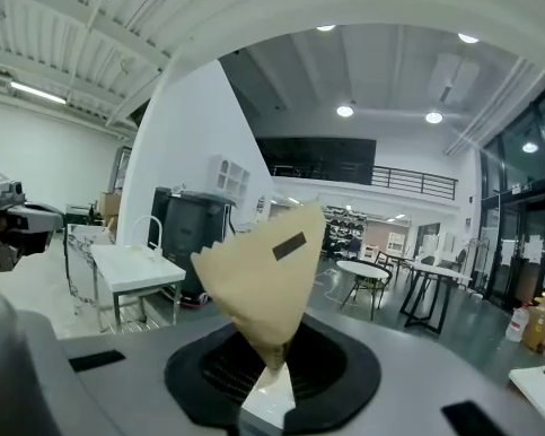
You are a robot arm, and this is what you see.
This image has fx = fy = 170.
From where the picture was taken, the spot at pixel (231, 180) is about 3.36 m away.
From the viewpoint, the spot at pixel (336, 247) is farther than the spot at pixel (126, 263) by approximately 4.96 m.
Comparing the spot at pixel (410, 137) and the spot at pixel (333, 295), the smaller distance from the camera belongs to the spot at pixel (333, 295).
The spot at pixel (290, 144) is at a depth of 8.03 m.
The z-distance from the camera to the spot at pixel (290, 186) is 7.14 m.
